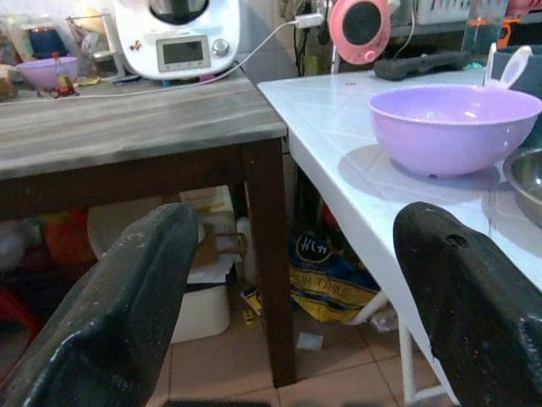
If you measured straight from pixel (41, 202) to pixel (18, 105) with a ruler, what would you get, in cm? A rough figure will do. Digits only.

39

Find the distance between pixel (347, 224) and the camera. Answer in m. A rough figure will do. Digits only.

0.30

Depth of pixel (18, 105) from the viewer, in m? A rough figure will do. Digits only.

0.74

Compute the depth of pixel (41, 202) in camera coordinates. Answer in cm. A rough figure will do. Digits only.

49

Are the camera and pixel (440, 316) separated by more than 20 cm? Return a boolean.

False

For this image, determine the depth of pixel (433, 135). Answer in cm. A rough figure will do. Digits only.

27

